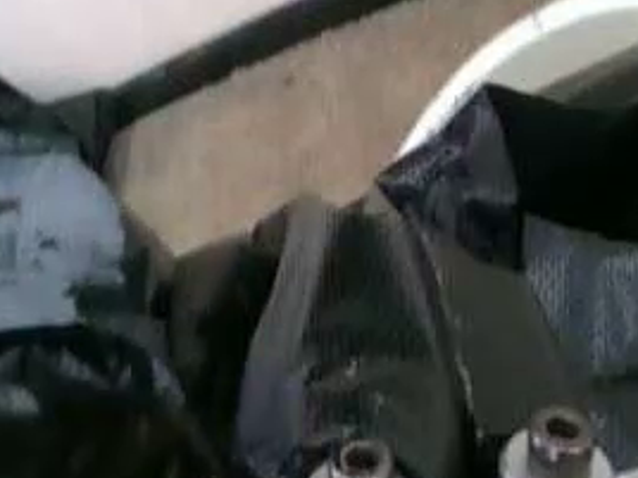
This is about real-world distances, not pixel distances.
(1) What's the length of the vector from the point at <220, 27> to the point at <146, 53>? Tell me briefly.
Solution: Around 10.4 cm, point to point.
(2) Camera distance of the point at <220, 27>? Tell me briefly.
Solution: Somewhere near 85.8 cm.
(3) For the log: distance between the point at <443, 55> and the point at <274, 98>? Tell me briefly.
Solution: 20.3 cm or so.
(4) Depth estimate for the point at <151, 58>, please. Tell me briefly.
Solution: Somewhere near 91.5 cm.
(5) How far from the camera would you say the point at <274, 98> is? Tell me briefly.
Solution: Depth: 86.1 cm.
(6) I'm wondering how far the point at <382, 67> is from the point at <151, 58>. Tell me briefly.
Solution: About 29.3 cm apart.
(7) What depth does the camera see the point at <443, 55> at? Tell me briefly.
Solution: Looks like 75.1 cm.
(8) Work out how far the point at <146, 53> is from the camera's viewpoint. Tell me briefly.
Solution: Depth: 90.4 cm.
